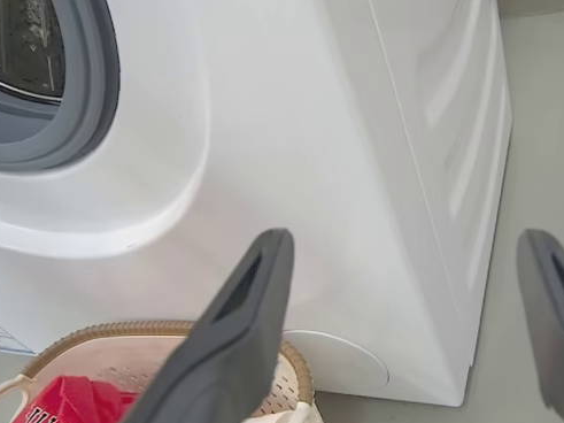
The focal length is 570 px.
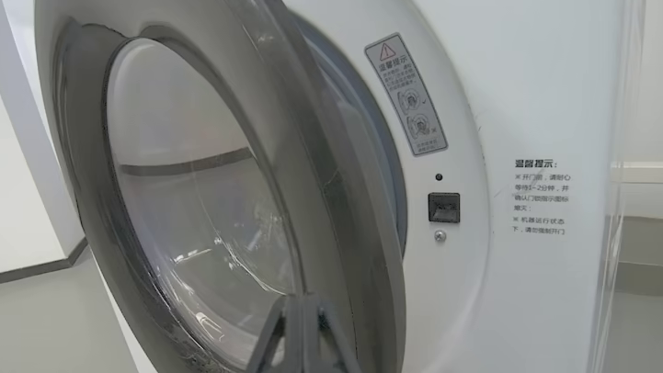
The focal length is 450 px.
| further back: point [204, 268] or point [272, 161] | Point [204, 268]. |
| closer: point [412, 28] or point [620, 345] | Point [412, 28]. |
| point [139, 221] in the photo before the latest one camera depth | 48.6 centimeters. |
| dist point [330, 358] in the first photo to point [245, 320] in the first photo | 44.7 centimeters. |
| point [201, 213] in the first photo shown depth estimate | 41.8 centimeters. |
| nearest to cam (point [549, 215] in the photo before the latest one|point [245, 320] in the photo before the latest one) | Point [245, 320] in the photo before the latest one. |
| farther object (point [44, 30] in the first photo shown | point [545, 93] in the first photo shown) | Point [545, 93] in the first photo shown. |
